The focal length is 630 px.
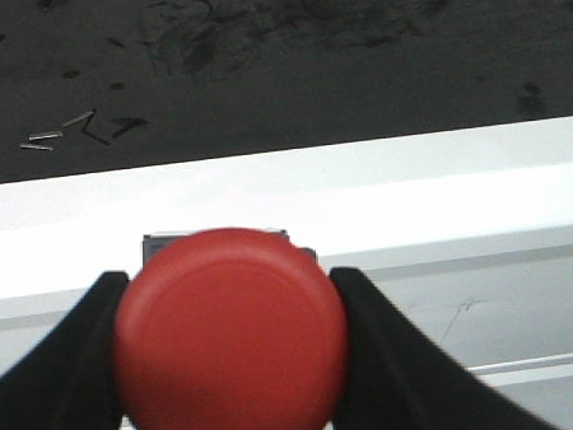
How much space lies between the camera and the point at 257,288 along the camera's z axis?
96 millimetres

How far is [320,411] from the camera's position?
9.8 cm

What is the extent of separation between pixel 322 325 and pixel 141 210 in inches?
8.23

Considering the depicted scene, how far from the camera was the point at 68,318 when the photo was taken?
0.095 meters

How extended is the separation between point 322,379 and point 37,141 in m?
0.288

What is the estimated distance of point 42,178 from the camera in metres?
0.324

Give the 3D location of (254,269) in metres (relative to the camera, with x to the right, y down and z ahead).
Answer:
(-0.005, 0.008, 0.096)

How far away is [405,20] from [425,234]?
6.86 inches

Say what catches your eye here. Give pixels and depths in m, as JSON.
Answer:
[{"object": "red-capped switch", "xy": [231, 358], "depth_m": 0.095}]

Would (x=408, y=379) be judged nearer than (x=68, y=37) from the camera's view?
Yes

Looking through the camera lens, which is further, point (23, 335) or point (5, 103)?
point (5, 103)

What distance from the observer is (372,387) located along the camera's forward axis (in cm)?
9.3

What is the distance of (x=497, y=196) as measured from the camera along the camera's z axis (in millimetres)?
306

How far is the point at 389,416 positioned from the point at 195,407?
28 millimetres

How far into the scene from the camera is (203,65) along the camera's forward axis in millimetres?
377

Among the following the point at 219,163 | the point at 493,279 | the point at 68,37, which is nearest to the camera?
the point at 219,163

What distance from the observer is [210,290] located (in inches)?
3.75

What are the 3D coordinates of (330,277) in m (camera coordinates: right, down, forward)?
(0.008, 0.011, 0.113)
